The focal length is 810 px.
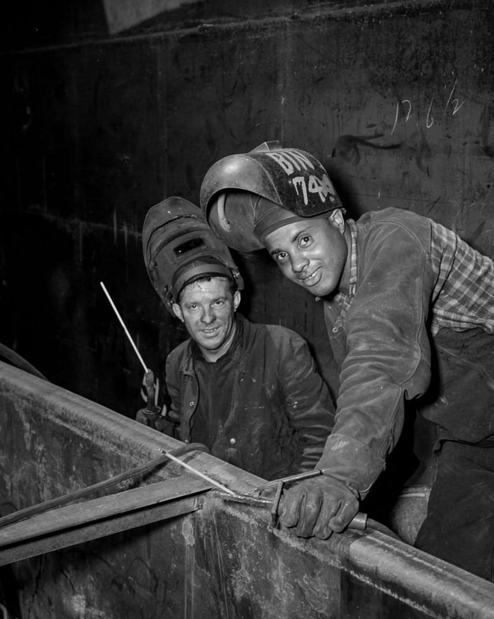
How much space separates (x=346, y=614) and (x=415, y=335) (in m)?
0.75

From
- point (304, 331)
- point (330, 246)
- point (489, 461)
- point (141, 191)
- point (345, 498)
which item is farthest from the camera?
point (141, 191)

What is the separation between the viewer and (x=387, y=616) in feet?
6.58

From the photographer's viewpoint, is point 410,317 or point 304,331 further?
point 304,331

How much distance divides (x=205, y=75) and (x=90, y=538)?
3160 millimetres

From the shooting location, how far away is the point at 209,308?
128 inches

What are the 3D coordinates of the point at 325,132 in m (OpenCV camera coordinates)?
(0.39, -0.89, 4.07)

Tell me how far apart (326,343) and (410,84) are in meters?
1.38

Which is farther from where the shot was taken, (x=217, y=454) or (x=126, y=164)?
(x=126, y=164)

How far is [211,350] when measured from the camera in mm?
3336

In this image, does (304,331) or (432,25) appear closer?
(432,25)

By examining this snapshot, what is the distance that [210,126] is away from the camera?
4782 mm

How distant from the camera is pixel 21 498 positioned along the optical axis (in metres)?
3.69

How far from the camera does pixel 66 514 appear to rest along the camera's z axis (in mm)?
2341

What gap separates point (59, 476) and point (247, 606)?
4.02 ft

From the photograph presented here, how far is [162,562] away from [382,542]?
3.39 ft

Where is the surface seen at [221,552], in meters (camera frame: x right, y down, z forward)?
(-0.08, 0.75, 2.51)

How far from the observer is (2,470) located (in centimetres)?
381

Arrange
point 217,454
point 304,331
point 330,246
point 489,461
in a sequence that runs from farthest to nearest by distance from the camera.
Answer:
1. point 304,331
2. point 217,454
3. point 489,461
4. point 330,246

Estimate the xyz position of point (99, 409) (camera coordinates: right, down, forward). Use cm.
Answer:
(-60, 40, 328)

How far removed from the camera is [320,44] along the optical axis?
4027 millimetres

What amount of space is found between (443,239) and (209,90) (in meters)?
2.78

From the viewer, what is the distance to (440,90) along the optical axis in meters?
3.50
